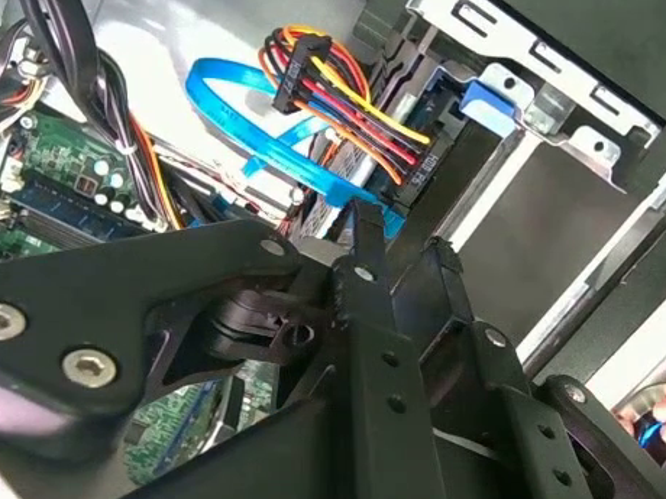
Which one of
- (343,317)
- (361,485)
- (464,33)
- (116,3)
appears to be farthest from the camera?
(116,3)

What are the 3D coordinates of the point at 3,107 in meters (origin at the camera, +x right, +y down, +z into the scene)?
(-0.171, -0.073, 0.308)

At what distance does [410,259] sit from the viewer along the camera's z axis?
7.84 inches

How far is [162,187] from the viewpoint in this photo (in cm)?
27.7

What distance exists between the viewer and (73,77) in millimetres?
222

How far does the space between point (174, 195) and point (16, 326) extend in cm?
22.2

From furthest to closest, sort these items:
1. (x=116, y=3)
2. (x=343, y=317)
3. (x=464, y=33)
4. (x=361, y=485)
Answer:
(x=116, y=3), (x=464, y=33), (x=343, y=317), (x=361, y=485)

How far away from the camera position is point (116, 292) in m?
0.081

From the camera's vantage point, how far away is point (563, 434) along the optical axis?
8.9 cm

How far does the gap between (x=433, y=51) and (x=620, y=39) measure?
0.062 metres

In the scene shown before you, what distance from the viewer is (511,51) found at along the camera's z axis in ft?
0.514

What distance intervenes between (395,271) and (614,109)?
8.4 cm

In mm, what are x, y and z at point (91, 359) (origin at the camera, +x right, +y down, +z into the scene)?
(-29, 13, 68)

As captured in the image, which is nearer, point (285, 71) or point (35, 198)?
point (285, 71)

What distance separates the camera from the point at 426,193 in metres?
0.191

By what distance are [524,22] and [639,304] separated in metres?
0.098

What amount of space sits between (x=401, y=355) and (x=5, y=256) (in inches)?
12.94

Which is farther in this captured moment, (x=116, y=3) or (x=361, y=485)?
(x=116, y=3)

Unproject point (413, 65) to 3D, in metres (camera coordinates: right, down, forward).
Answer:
(0.030, -0.067, 0.214)

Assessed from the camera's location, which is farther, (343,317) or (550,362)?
(550,362)

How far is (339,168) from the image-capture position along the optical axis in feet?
0.765

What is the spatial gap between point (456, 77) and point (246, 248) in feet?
0.327

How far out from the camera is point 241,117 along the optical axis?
0.179 metres
